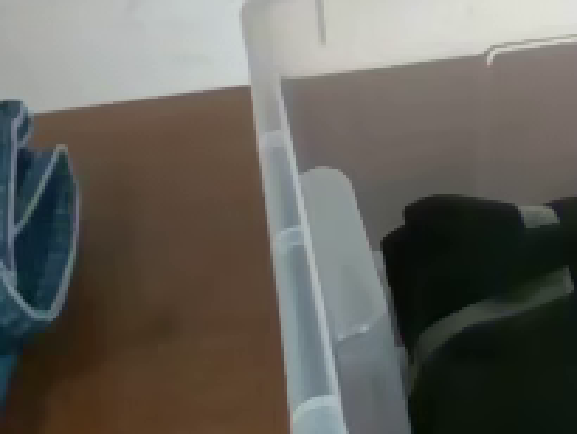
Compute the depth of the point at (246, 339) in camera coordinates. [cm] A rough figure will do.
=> roughly 39 centimeters
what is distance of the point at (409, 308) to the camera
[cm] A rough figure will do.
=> roughly 34 centimeters
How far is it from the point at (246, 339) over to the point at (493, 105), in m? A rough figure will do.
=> roughly 0.15 meters
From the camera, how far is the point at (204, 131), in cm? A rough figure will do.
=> roughly 57 centimeters
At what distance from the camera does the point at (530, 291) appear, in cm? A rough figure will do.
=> roughly 30 centimeters
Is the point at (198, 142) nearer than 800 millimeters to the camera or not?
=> yep
